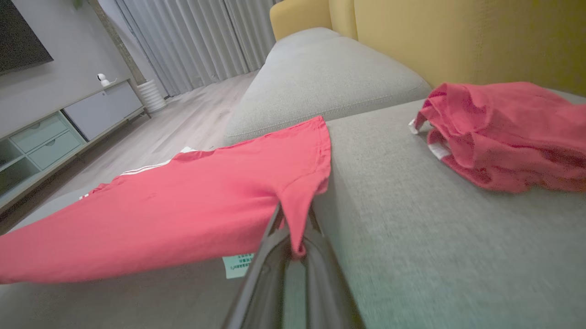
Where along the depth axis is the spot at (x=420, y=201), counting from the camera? 188 millimetres
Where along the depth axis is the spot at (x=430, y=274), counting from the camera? 144 millimetres
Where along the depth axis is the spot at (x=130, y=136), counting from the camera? 2319 millimetres
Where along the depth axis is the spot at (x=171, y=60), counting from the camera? 3360 millimetres
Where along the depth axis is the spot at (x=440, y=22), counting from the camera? 463 millimetres
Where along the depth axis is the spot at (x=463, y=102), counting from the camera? 180 millimetres
